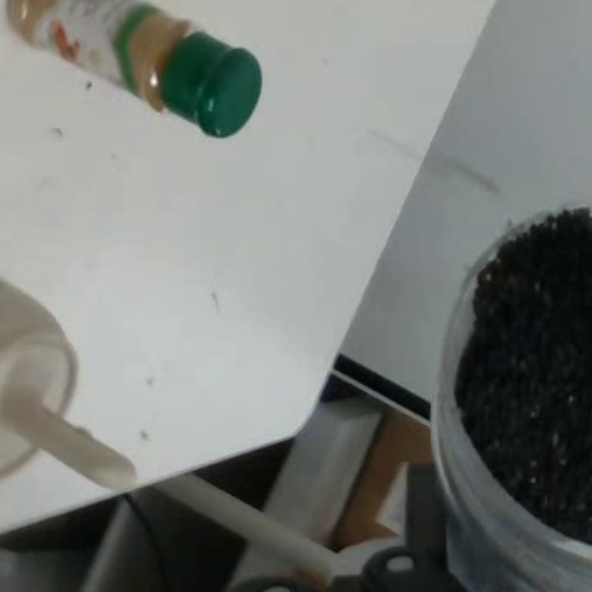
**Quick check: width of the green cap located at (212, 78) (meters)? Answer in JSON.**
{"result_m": 0.038}

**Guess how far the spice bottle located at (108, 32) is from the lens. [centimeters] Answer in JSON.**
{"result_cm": 41.2}

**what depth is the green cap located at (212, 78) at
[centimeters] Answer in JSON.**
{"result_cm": 40.0}

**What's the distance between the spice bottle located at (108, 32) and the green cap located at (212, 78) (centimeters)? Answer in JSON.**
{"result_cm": 4.9}

